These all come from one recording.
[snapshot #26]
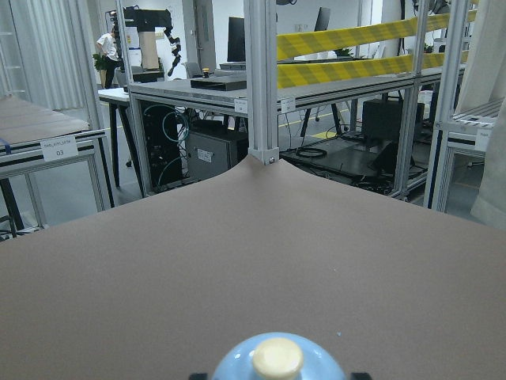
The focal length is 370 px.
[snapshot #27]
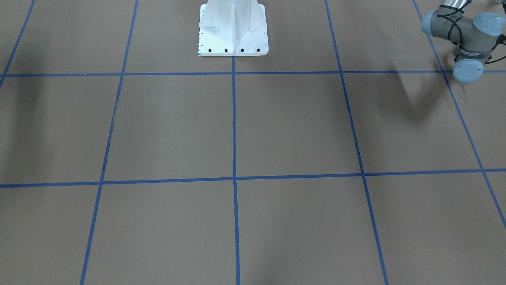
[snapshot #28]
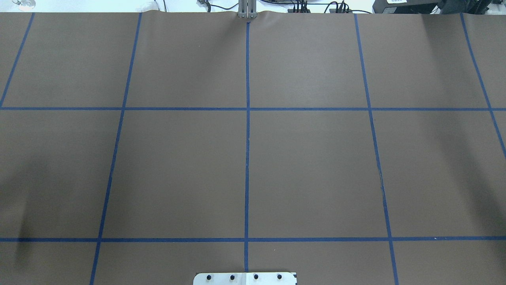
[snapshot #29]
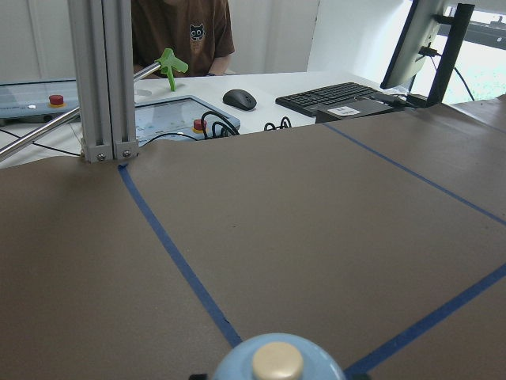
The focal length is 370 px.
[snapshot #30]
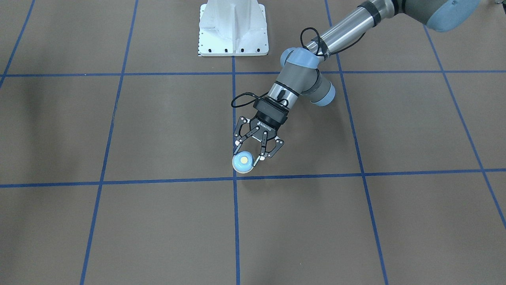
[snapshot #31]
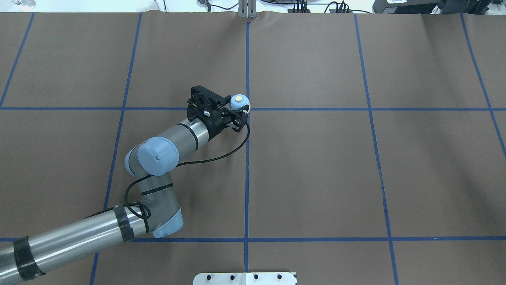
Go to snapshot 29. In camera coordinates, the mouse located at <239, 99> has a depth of 101.9 centimetres.
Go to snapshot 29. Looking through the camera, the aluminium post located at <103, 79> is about 43.1 centimetres away.
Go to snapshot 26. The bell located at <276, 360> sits 15.9 centimetres from the camera.
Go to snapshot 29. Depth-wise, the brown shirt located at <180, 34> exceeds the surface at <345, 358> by 110.1 centimetres.
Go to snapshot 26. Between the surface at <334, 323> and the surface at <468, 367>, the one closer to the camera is the surface at <468, 367>.
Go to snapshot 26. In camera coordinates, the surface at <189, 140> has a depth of 232.0 centimetres.
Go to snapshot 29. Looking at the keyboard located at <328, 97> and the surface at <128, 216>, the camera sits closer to the surface at <128, 216>.
